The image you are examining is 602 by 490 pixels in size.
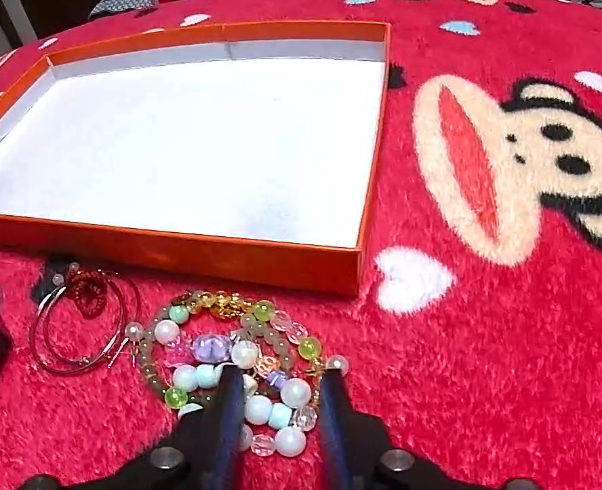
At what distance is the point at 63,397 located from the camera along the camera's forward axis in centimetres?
13.6

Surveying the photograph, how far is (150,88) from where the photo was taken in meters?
0.274

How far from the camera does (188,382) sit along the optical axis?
5.22 inches

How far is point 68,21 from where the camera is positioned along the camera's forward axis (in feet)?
6.697

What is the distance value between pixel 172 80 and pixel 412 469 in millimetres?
287

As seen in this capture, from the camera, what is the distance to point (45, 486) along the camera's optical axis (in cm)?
5.8

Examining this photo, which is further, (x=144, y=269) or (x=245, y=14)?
(x=245, y=14)

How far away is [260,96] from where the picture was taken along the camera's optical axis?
246 millimetres

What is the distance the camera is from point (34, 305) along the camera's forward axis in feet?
0.548

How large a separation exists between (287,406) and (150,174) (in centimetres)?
14.7

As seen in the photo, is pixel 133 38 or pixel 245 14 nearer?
pixel 133 38

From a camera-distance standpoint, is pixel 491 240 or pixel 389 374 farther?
pixel 491 240

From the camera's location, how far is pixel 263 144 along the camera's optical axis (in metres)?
0.215

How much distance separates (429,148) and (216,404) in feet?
0.538

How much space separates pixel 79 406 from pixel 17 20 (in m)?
2.757

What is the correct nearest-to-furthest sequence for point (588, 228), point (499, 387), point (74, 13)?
point (499, 387)
point (588, 228)
point (74, 13)

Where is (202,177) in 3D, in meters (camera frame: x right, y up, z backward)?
(-0.049, 0.034, -0.205)

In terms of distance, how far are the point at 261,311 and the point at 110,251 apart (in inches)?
2.87

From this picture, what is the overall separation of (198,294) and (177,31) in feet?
0.723

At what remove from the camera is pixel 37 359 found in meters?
0.147

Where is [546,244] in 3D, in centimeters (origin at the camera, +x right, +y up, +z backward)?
(10.5, 0.1, -15.7)

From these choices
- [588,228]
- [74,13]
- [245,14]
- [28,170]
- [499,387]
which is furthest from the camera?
[74,13]

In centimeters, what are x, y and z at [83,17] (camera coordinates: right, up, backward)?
(-129.4, 141.0, -202.0)
